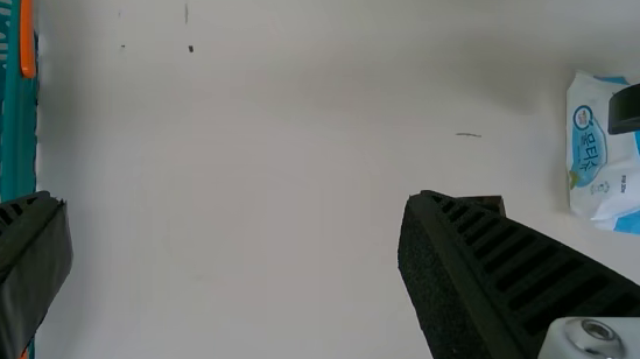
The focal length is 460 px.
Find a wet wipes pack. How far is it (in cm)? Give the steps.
Position in the image: (602, 159)
Endpoints: (603, 78), (603, 227)
Span in pixels = 227 - 78 = 149 px
Real span ≈ 12.9 cm
Distance = focal length × real span / span in pixels = 460 × 12.9 / 149 = 39.8 cm
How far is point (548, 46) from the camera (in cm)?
43.2
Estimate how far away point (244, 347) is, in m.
0.34
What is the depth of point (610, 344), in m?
0.06
